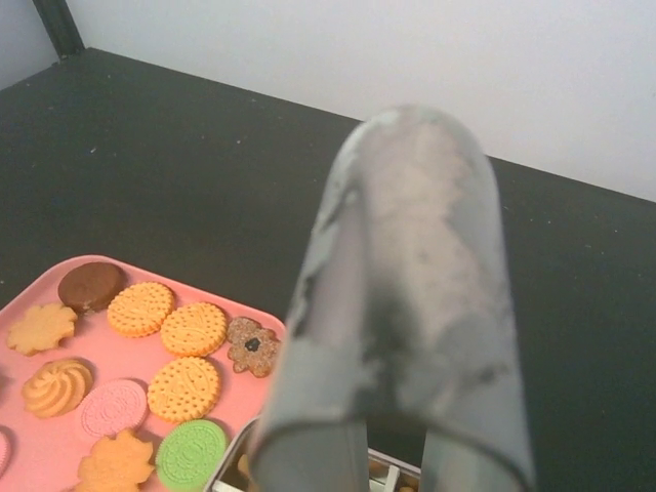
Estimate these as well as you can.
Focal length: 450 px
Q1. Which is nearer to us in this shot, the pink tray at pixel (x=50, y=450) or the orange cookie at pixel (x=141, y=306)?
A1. the pink tray

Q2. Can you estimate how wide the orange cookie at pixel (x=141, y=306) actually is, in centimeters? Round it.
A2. ~5 cm

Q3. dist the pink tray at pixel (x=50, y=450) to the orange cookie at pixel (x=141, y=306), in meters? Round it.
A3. ~0.11 m

